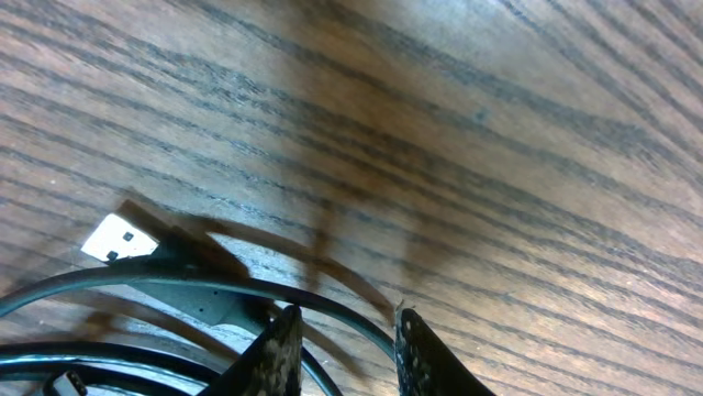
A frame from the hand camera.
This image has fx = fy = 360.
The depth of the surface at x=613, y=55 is 80 mm.
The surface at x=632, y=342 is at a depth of 120 mm.
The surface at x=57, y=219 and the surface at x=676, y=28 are 154 mm apart.
